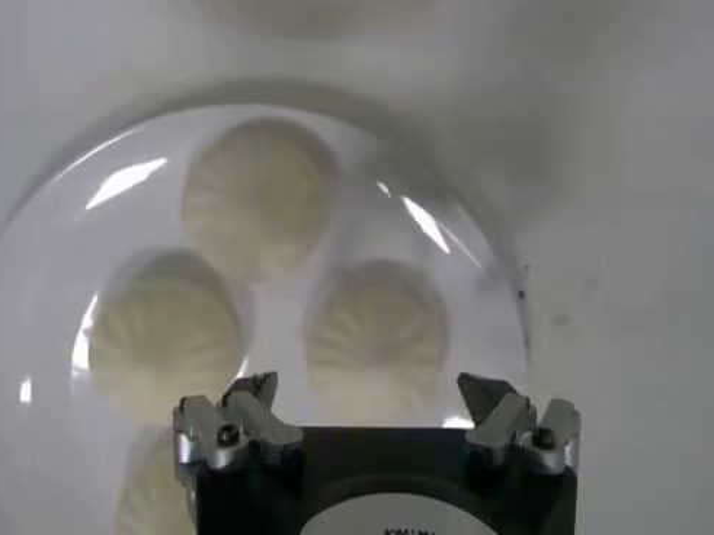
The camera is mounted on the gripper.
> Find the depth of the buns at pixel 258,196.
The scene depth at the buns at pixel 258,196 is 26.3 centimetres.
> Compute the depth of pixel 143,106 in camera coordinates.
Pixel 143,106 has a depth from the camera of 27.1 centimetres.
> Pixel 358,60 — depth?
The distance between the lens and pixel 358,60 is 28.2 centimetres.
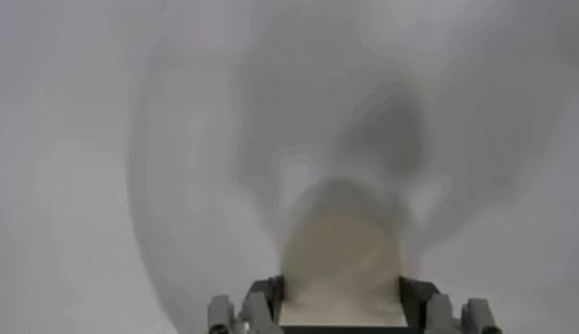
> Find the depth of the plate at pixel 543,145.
The scene depth at the plate at pixel 543,145 is 23.4 centimetres.
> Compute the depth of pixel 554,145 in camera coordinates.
Pixel 554,145 has a depth from the camera of 23.4 centimetres.
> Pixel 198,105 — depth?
The distance between the lens and pixel 198,105 is 23.3 centimetres.
